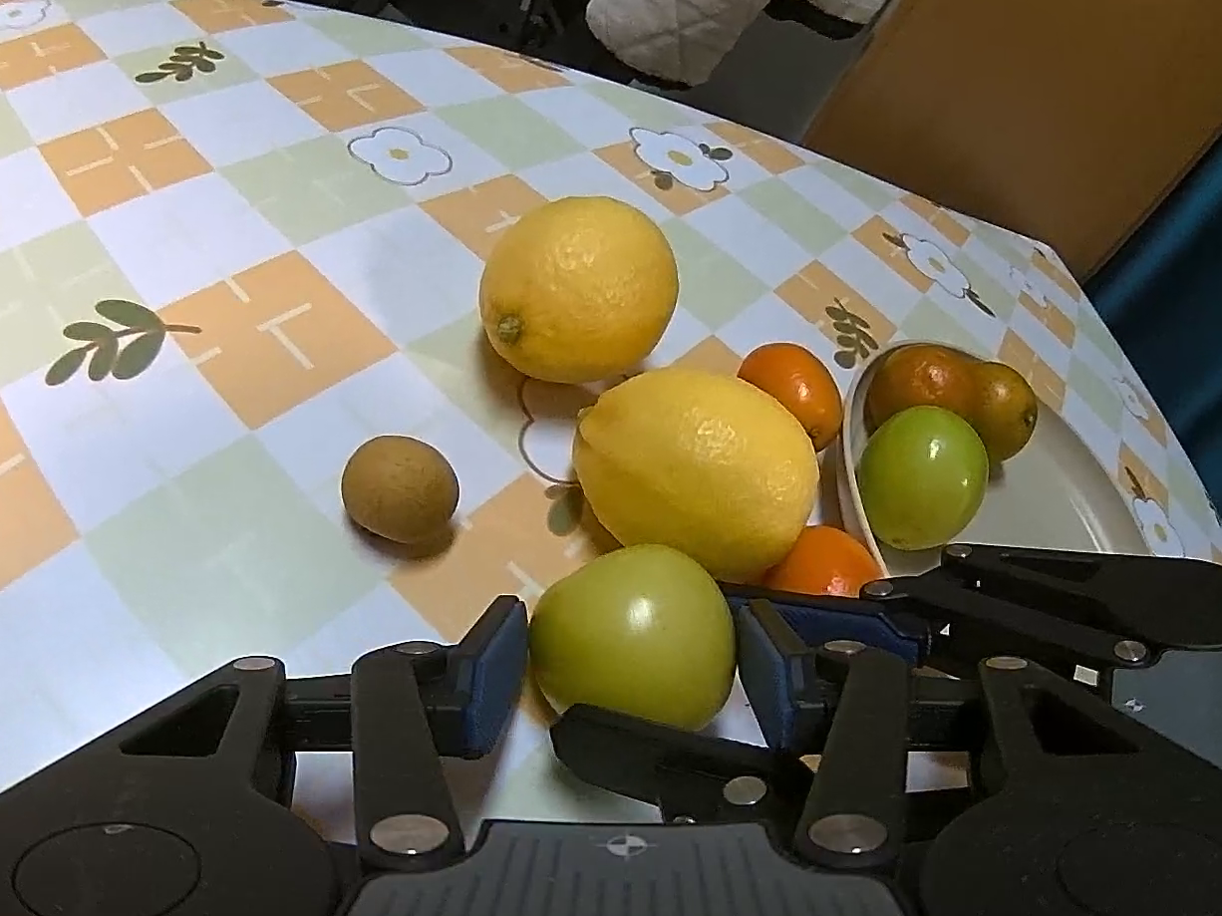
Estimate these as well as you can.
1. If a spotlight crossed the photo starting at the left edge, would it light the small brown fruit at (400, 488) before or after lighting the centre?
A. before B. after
A
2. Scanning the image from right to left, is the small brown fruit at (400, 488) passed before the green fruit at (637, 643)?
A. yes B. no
B
